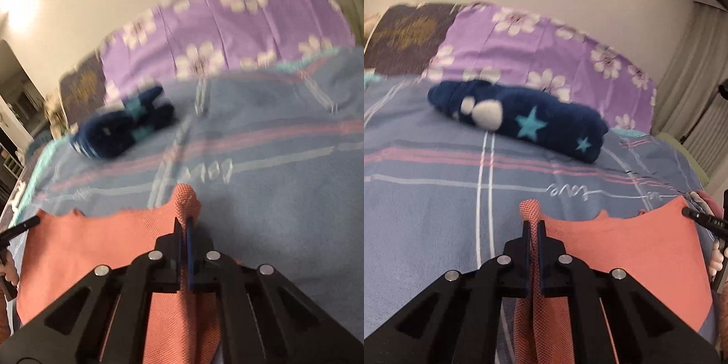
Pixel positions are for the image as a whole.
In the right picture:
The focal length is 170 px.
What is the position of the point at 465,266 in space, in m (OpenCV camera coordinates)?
(-0.068, 0.073, 0.124)

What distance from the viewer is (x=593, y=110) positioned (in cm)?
28.8

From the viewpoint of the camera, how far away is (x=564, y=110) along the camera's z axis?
0.266m

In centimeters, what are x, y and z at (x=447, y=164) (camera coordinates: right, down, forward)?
(-12.6, -2.2, 19.3)

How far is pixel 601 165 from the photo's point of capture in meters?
0.339

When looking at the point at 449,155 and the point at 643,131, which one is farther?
the point at 643,131

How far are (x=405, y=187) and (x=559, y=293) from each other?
18.8 cm

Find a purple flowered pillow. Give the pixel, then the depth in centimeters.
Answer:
(537,56), 69.9 centimeters

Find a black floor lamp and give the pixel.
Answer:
[725, 87]

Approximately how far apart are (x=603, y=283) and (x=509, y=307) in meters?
0.089

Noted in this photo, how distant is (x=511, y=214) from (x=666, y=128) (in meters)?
1.628

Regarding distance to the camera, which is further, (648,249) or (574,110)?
(574,110)

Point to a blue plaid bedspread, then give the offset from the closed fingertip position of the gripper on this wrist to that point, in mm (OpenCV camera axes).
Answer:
(397, 218), offset (-138, 2, -10)

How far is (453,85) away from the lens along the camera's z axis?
0.256 meters

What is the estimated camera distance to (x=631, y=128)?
1.058 meters

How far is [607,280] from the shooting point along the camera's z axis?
7.0 centimetres

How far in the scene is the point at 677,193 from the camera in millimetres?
439

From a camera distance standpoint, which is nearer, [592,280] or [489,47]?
[592,280]

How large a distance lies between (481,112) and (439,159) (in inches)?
4.80

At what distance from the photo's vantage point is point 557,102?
0.895 ft

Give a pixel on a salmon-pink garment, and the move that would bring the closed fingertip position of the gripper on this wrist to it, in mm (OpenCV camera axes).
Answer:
(635, 252), offset (125, 54, 56)
